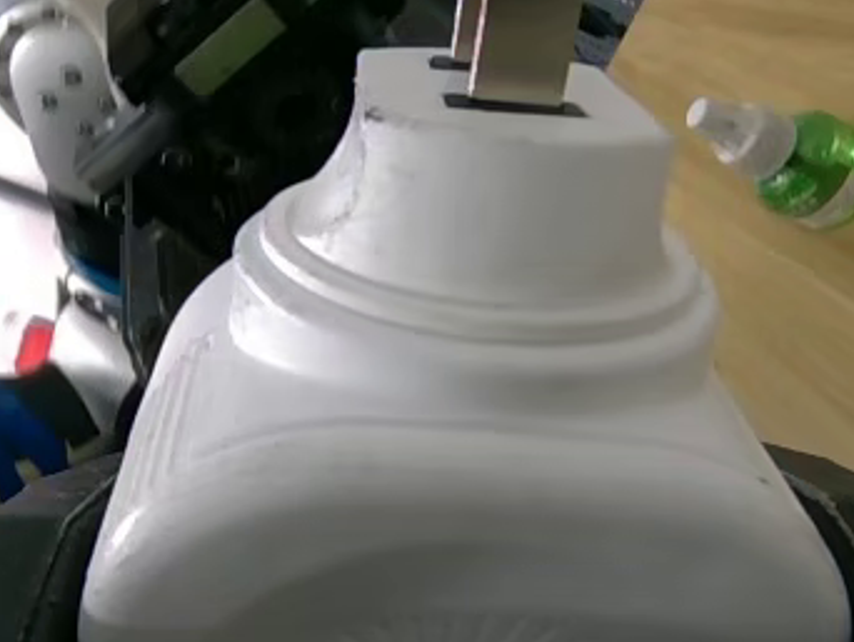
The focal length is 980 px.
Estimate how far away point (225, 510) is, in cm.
6.3
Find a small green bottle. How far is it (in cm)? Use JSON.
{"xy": [815, 163], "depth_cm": 40.1}
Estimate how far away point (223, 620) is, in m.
0.065
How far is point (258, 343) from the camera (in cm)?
7.3
